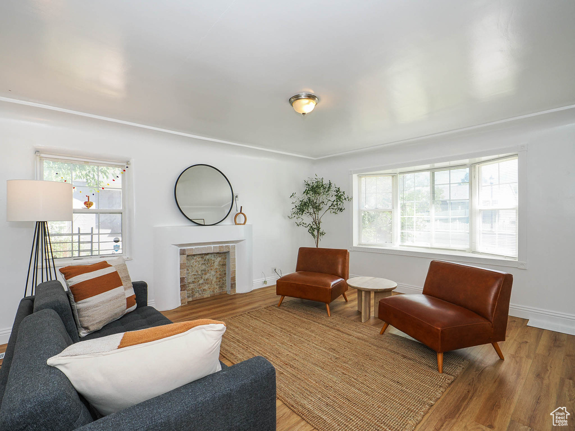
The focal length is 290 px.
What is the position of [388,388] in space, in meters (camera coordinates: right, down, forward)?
(0.76, 1.30, 2.18)

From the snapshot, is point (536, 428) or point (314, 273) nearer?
point (536, 428)

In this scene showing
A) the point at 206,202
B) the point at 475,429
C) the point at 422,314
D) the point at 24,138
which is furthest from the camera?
the point at 206,202

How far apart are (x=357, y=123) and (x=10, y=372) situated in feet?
11.9

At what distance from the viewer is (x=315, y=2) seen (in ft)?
5.20

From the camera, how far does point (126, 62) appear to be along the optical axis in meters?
2.18

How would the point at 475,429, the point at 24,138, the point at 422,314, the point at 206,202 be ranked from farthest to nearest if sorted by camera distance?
1. the point at 206,202
2. the point at 24,138
3. the point at 422,314
4. the point at 475,429

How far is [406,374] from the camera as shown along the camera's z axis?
2363 mm

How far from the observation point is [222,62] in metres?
2.18

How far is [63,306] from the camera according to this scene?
1756 millimetres

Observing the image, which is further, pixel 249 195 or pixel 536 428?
pixel 249 195

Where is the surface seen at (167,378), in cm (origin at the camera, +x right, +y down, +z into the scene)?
(-42, 57, 100)

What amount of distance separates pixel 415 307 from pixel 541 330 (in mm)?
1788

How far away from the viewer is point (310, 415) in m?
1.91

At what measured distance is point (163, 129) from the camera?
3.80 meters

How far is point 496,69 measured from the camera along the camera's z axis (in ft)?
7.61

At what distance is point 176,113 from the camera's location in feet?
10.6

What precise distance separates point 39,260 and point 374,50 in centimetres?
390

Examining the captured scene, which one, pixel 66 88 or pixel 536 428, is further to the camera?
pixel 66 88

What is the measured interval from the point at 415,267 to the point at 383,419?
315 centimetres

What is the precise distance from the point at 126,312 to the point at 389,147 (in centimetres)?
425

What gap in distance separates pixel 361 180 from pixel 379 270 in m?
1.73

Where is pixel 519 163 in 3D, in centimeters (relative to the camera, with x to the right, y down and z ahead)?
(294, -66, 367)
